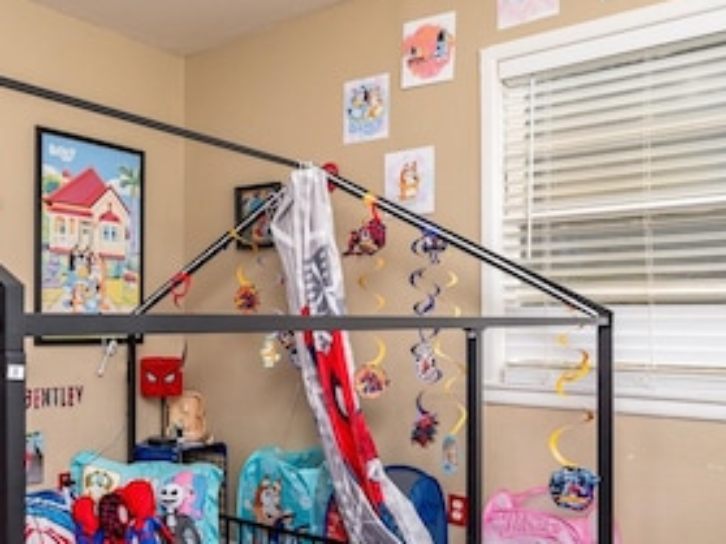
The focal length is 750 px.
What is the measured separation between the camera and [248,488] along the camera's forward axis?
2.79m

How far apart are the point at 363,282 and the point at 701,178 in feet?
3.69

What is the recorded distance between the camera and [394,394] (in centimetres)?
287

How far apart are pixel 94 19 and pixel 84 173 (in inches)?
25.5

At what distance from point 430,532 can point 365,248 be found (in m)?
1.07

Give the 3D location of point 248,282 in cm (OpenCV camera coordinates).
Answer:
(-50, 5, 316)

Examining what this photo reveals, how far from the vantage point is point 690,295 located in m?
2.51

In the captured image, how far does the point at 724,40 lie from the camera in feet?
8.29

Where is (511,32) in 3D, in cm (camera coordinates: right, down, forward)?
(46, -79, 276)

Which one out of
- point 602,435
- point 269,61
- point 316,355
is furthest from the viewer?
point 269,61

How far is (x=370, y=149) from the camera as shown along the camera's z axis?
300 centimetres

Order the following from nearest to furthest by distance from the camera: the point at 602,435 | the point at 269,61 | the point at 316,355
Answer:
the point at 602,435 → the point at 316,355 → the point at 269,61

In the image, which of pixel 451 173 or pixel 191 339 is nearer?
pixel 451 173

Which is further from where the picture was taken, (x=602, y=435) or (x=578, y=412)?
(x=578, y=412)

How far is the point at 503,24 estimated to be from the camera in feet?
9.08

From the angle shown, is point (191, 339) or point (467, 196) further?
point (191, 339)

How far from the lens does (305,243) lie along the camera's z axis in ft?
8.50

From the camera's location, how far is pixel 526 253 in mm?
2764

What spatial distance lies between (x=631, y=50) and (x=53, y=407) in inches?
92.1

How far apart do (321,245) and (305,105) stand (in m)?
0.83

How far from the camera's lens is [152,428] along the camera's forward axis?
125 inches

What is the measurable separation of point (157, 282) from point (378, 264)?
1027mm

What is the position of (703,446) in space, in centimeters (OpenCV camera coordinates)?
(94, 52, 242)
